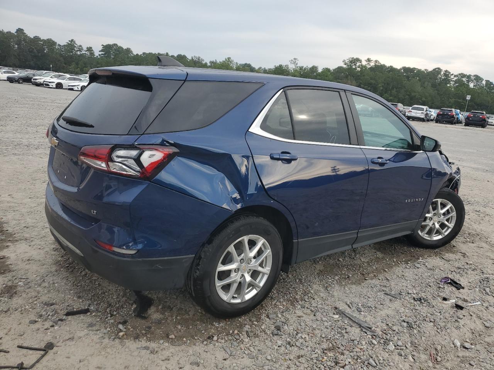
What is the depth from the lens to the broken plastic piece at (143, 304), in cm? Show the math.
Edge pixels: (141, 291), (141, 318)
Physical size across the view ≈ 21.1 cm
Apparent size = 318 − 291 = 27 px
Focal length ≈ 390 px
Distance from the camera = focal length × physical size ÷ apparent size = 390 × 21.1 ÷ 27 = 304.8 cm
